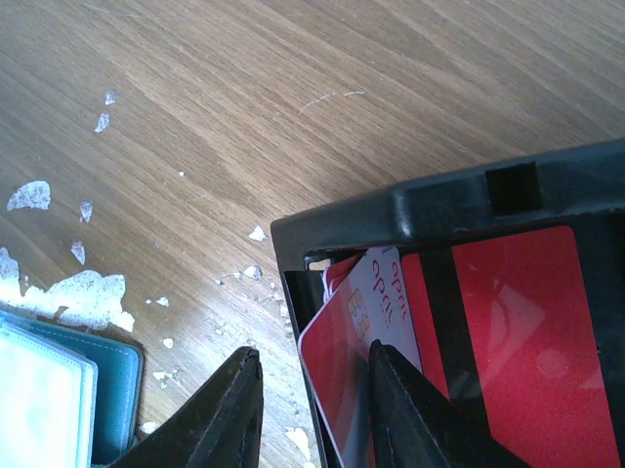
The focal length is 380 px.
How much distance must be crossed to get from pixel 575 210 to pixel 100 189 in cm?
17.2

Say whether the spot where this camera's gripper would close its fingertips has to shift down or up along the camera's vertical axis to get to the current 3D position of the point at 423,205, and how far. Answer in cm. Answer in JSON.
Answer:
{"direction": "up", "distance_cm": 3.7}

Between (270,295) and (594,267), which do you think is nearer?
(594,267)

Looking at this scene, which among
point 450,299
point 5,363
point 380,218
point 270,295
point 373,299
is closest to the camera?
point 380,218

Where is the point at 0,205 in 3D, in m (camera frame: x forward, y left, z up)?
(0.179, 0.149, 0.014)

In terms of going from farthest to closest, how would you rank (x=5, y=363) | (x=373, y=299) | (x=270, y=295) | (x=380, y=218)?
(x=5, y=363)
(x=270, y=295)
(x=373, y=299)
(x=380, y=218)

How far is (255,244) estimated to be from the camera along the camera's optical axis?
149mm

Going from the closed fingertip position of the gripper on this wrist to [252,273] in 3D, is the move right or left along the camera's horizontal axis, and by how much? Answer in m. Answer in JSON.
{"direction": "left", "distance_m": 0.025}

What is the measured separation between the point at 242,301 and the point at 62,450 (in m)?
0.10

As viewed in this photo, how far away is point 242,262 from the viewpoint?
0.15 metres

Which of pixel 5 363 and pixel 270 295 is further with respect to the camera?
pixel 5 363

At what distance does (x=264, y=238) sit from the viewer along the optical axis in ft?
0.48

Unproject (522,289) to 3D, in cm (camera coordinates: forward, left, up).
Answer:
(12.2, -6.7, -1.7)

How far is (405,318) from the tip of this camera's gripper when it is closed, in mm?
42

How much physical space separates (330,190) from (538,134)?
0.231ft

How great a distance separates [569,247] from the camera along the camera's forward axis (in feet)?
0.39

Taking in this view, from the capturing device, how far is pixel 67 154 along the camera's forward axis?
0.549 feet

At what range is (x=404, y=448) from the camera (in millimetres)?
71

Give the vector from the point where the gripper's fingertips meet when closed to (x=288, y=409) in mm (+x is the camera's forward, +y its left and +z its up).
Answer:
(56, 11, -37)

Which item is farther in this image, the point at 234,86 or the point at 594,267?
the point at 234,86

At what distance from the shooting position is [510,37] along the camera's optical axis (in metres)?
0.12

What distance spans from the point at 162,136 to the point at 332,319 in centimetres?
11.5

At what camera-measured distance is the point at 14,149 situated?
6.87 inches

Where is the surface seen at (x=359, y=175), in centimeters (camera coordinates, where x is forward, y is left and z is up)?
(13.7, -1.6, 2.2)

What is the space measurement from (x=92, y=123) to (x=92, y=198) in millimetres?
32

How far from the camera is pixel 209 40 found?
0.481 ft

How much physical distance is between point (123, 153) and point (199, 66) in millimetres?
49
